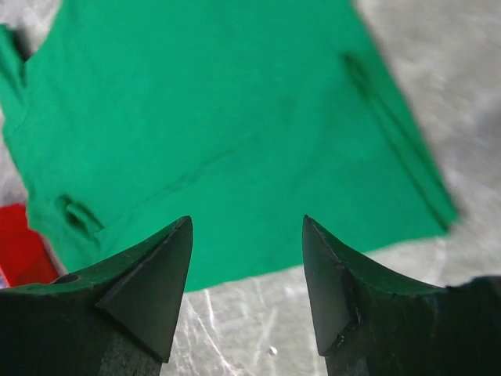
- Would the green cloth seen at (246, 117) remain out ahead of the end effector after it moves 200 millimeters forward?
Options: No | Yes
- No
